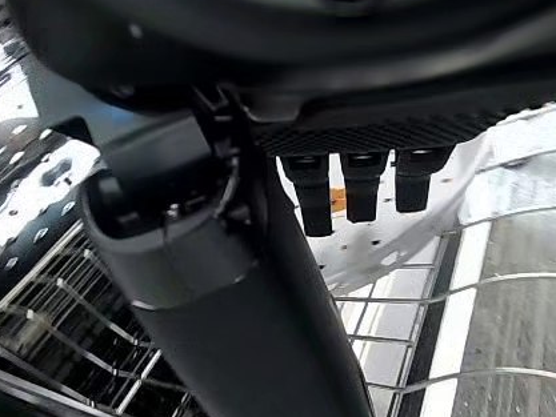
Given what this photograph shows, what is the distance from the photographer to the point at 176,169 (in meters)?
0.055

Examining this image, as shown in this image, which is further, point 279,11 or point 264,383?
point 264,383

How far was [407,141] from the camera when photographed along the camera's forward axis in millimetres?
77

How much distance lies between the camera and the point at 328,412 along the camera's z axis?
0.076 m

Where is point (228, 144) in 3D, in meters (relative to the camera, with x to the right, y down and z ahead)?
(-0.007, -0.009, 0.059)

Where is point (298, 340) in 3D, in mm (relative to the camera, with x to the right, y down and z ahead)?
(3, 23, 67)

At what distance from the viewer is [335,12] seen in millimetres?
48

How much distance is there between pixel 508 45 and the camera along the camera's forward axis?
0.162 feet

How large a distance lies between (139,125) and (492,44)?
0.149ft

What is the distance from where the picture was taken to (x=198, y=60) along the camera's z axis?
0.051m

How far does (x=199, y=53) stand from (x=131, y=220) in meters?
0.024

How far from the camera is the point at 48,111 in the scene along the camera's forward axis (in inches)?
2.29

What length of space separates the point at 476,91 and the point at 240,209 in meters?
0.036

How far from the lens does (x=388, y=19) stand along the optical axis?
0.157ft

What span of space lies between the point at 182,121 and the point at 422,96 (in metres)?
0.032

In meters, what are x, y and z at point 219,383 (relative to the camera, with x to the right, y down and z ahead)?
(-0.010, 0.030, 0.066)

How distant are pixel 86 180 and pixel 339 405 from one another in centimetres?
6.1

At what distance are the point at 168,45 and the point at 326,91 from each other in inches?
0.79

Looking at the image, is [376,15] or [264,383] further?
[264,383]

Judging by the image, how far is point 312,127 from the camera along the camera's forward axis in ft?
0.220
